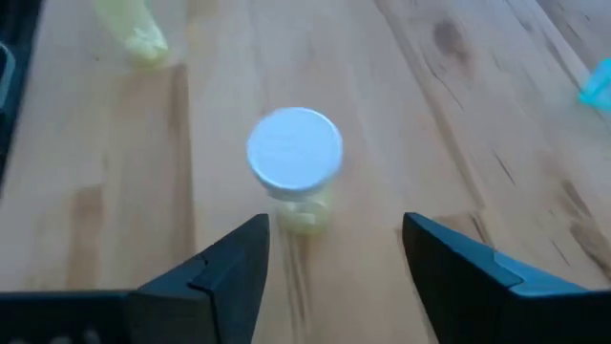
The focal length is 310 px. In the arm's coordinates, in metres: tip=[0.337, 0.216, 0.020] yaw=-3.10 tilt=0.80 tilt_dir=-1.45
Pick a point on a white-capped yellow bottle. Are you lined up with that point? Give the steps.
White-capped yellow bottle: pixel (124, 14)
Where the gripper would land if lowered straight down: (342, 243)
Gap right in the picture: about -0.108 m
Gap up in the picture: about 0.113 m
Picture right, in the arm's axes = (cos(yaw), sin(yaw)) = (cos(-3.10), sin(-3.10)) = (-0.999, -0.042)
Picture up, in the arm's axes = (-sin(yaw), cos(yaw)) = (0.042, -0.999)
Move = gap right * picture right + gap up * picture up = -0.108 * (-0.999, -0.042) + 0.113 * (0.042, -0.999) = (0.113, -0.108) m
Target = tip + move = (0.337, 0.216) + (0.113, -0.108) = (0.450, 0.108) m
Length of the move = sqrt(0.113^2 + (-0.108)^2) = 0.156 m
Lined up (within 0.02 m)? 0.156 >= 0.02, so no
